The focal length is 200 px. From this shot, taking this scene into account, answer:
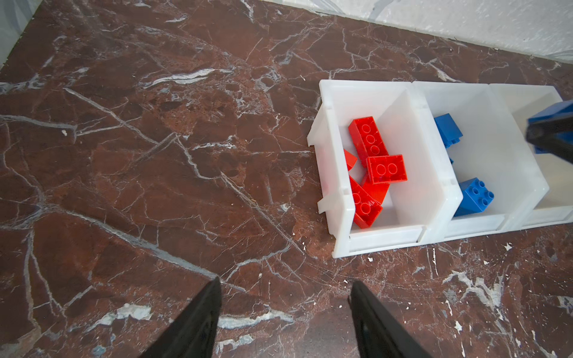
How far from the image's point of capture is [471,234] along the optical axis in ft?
0.815

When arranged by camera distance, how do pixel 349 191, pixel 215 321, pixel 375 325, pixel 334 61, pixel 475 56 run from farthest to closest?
pixel 475 56
pixel 334 61
pixel 349 191
pixel 215 321
pixel 375 325

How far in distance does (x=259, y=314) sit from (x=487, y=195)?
312 mm

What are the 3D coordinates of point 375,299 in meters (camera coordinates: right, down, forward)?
(0.035, 0.044, 0.078)

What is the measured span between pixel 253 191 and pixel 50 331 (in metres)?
0.224

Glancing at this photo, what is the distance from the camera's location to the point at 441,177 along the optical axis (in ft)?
0.696

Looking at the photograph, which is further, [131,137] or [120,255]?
[131,137]

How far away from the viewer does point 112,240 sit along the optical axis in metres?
0.217

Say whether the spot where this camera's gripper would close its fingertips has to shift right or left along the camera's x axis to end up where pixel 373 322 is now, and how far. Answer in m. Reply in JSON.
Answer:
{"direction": "right", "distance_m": 0.031}

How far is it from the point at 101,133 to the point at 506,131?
50.5cm

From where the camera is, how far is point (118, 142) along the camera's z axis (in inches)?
9.87

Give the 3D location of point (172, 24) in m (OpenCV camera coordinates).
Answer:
(-0.180, -0.228, 0.322)

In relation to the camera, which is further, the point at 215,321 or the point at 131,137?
the point at 131,137

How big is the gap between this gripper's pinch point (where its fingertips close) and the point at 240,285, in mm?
151

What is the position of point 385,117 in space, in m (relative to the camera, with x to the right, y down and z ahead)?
(0.138, -0.078, 0.279)

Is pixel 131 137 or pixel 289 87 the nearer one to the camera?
pixel 131 137

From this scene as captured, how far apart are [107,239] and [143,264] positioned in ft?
0.157

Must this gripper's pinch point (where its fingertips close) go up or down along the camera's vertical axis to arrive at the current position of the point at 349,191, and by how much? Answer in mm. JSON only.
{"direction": "up", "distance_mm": 38}

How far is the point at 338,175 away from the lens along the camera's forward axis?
195 millimetres

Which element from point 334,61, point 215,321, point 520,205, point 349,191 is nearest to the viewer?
point 215,321

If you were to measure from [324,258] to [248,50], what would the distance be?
318mm

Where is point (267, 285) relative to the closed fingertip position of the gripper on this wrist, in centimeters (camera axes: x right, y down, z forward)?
(-2.0, 6.3, 13.3)

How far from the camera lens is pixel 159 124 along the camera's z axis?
0.874 feet

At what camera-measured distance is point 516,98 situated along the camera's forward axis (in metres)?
0.293

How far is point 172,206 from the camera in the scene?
237 millimetres

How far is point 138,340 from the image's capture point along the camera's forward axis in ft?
0.638

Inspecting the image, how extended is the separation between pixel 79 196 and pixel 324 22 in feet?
1.479
